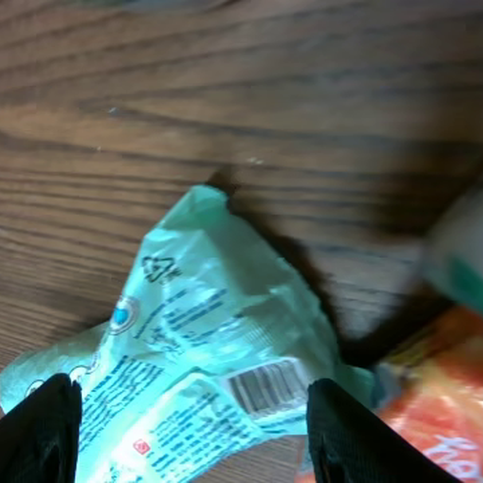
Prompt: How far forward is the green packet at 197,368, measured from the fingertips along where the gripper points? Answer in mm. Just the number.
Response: 29

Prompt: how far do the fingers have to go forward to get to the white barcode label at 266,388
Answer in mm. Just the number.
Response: 22

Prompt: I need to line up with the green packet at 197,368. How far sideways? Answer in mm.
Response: left 2

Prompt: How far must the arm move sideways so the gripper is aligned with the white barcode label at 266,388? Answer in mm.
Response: right 17

